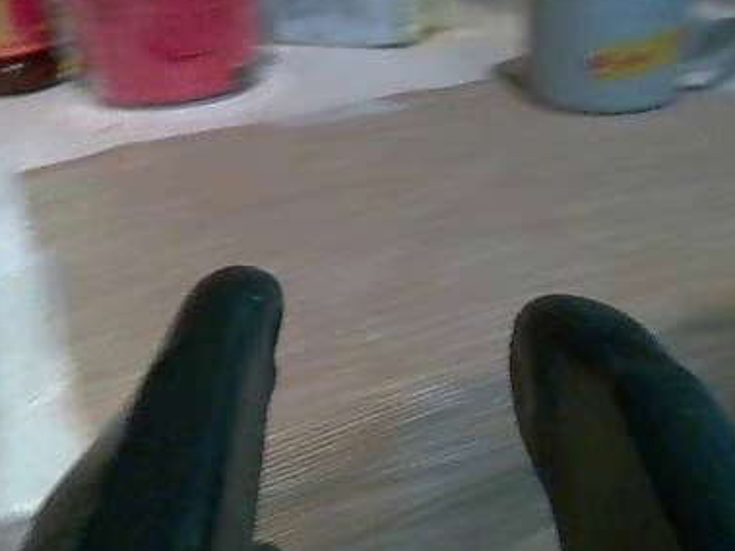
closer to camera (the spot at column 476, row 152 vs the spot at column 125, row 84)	spot at column 476, row 152
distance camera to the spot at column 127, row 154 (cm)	37
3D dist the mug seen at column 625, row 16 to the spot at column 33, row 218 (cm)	27
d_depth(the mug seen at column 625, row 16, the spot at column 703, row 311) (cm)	12
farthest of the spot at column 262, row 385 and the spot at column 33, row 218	spot at column 33, row 218
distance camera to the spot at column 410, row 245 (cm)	27
